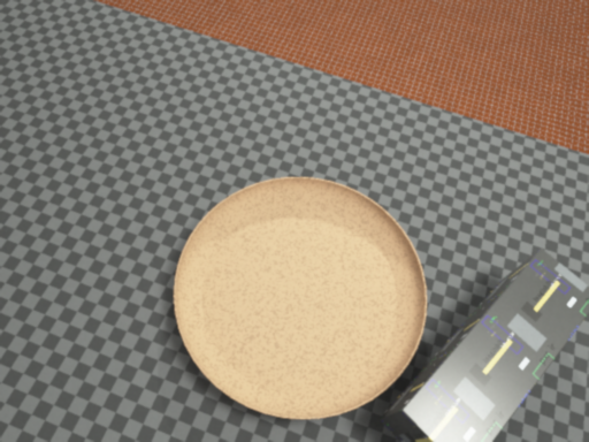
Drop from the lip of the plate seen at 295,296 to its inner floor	0.022 m
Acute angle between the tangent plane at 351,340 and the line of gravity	90°
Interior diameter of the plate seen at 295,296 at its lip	0.222 m
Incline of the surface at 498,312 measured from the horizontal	0°
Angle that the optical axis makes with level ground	62°
